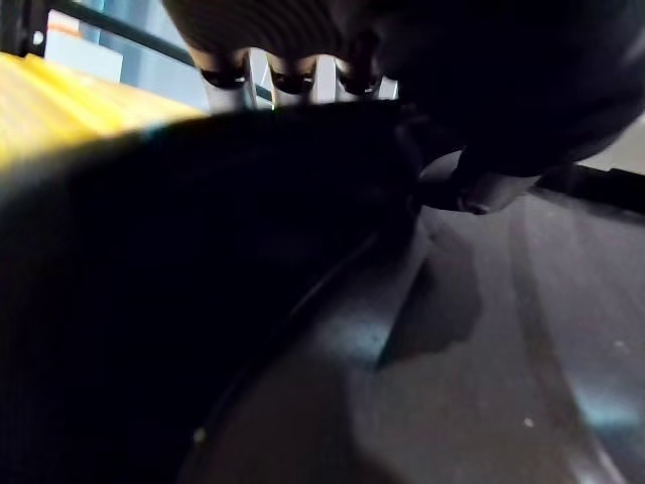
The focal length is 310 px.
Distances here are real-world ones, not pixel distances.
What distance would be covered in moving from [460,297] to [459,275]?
1.4 cm

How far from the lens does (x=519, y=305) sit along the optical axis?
0.427 feet

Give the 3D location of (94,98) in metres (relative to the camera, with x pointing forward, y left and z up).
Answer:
(0.108, 0.082, 0.056)

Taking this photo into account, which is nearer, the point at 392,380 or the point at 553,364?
the point at 392,380

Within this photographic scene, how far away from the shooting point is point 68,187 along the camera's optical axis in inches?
2.47

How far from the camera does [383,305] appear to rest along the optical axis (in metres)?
0.087

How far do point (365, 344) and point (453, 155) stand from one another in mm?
65

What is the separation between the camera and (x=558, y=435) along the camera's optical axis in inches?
2.85

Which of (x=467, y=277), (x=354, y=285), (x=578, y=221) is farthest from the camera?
(x=578, y=221)

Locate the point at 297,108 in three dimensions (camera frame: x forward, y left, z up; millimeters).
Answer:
(80, 8, 39)

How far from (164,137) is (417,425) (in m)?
0.084

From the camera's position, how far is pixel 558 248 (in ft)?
0.529

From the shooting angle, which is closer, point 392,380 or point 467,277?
point 392,380

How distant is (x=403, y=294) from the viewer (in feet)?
0.310

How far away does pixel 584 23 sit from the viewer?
0.116 feet

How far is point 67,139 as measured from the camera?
0.072 meters

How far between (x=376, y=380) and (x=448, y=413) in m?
0.016

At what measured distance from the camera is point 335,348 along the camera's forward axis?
0.070 metres

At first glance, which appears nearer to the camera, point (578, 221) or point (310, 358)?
point (310, 358)

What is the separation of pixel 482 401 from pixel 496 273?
0.080 metres

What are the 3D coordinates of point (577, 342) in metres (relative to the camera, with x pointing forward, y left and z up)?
(0.117, -0.094, -0.031)

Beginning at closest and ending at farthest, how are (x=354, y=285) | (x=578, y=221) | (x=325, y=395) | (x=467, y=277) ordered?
1. (x=325, y=395)
2. (x=354, y=285)
3. (x=467, y=277)
4. (x=578, y=221)
